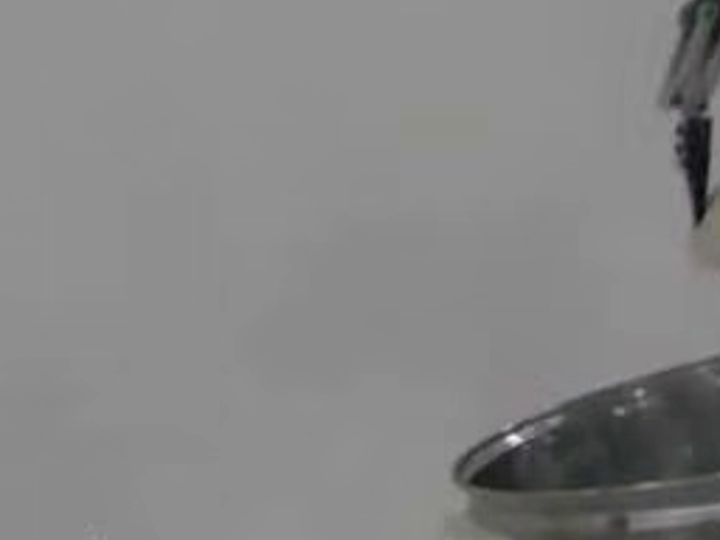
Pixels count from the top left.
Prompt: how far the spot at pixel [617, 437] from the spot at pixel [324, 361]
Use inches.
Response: That's roughly 7.3 inches.

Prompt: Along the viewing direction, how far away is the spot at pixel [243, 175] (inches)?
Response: Close to 24.0 inches.

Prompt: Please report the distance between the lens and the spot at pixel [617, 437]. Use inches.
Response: 22.4 inches or so.

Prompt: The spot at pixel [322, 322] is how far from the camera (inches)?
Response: The depth is 24.3 inches.

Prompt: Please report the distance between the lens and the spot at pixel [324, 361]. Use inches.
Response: It's roughly 24.3 inches from the lens.

